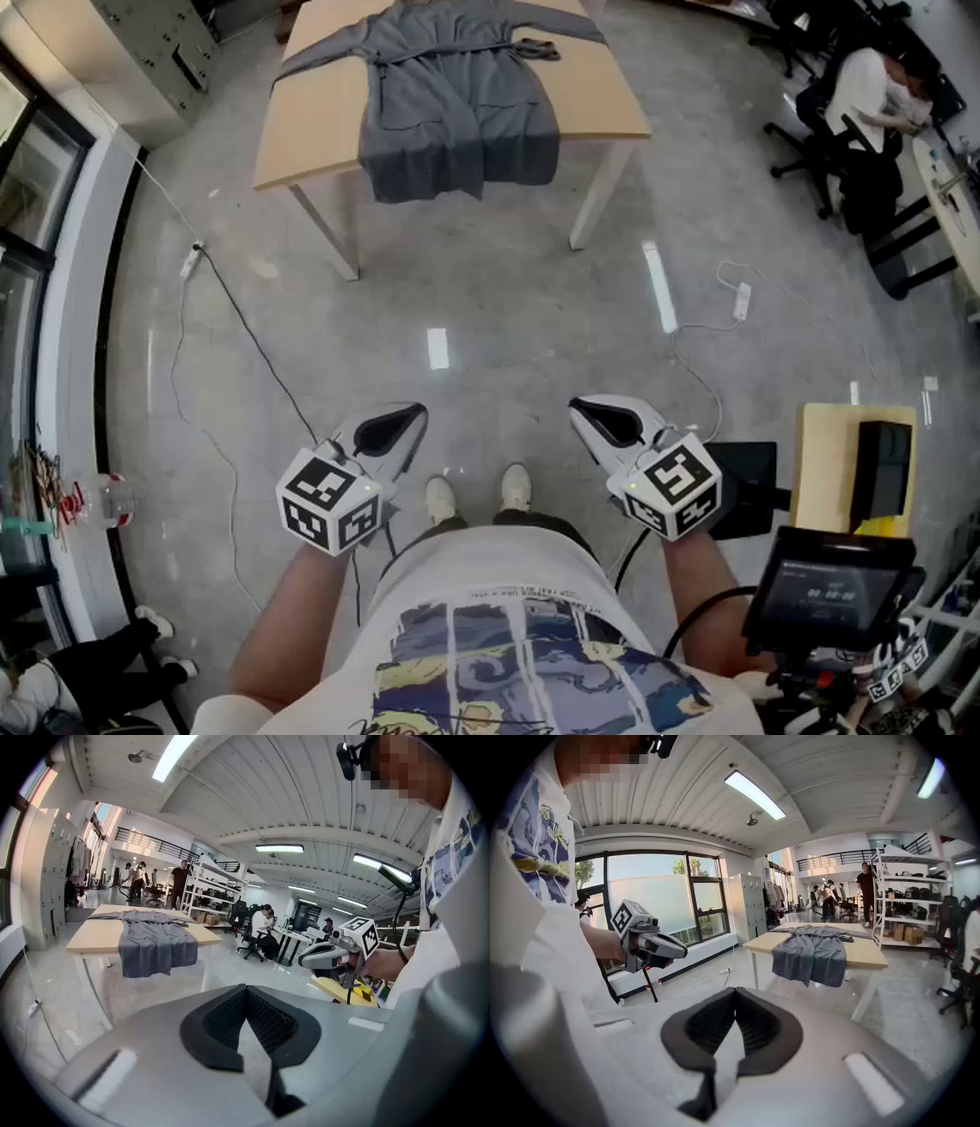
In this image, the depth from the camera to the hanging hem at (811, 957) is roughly 0.60 metres.
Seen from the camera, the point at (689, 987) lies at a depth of 1.68 metres.
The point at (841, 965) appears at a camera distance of 0.48 metres.
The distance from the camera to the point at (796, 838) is 2.34 metres.
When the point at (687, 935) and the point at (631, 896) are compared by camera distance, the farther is the point at (687, 935).
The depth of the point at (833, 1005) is 0.89 metres.
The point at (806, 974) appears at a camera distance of 0.63 metres.
